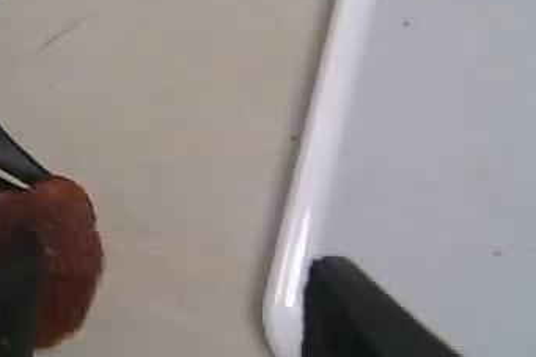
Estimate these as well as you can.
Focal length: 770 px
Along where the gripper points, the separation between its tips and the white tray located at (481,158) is 22.8 centimetres.
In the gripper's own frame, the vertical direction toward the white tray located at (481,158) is down.
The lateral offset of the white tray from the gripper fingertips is 15.1 centimetres right.
